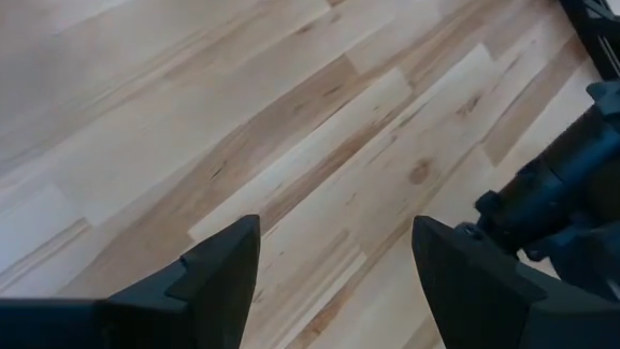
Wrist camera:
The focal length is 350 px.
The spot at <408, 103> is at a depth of 38.6 centimetres.
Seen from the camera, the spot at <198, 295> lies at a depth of 6.1 centimetres.
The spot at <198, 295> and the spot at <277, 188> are 25.2 centimetres apart.
